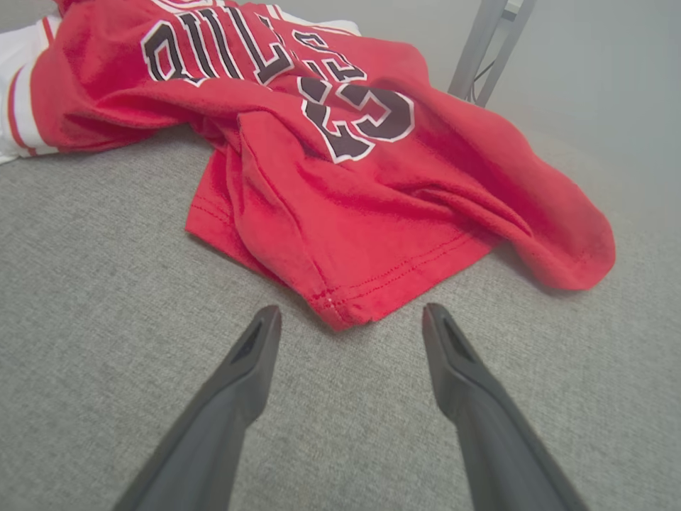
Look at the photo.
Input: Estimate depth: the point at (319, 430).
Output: 0.114 m.
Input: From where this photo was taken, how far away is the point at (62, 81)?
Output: 0.161 m.
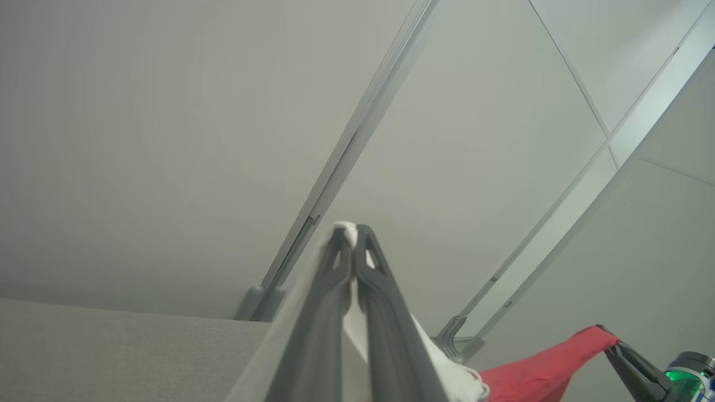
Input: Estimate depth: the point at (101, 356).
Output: 0.321 m.
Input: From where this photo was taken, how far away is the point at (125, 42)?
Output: 0.395 m.
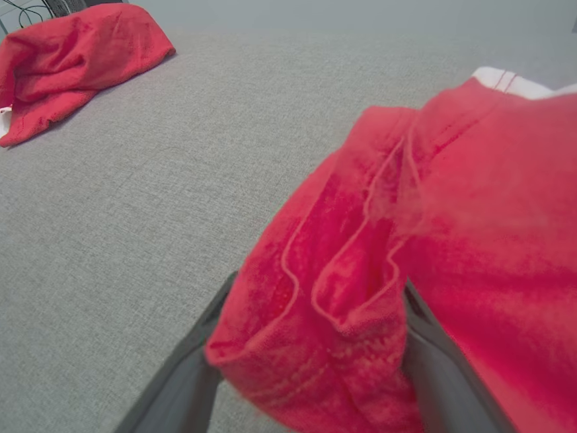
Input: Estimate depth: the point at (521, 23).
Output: 0.478 m.
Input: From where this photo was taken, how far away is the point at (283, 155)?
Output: 0.192 m.
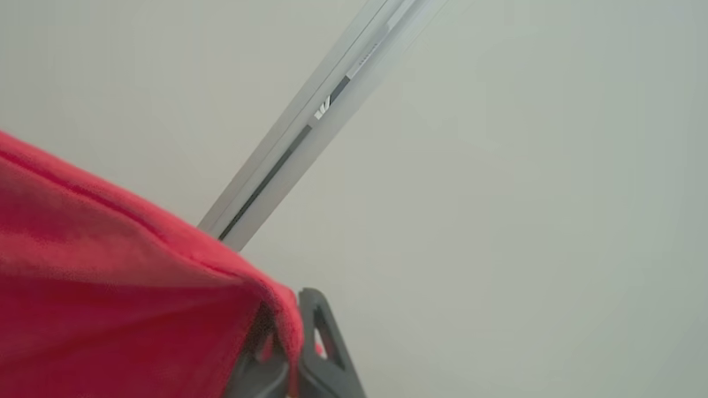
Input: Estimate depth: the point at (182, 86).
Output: 0.633 m.
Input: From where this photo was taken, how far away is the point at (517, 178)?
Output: 0.642 m.
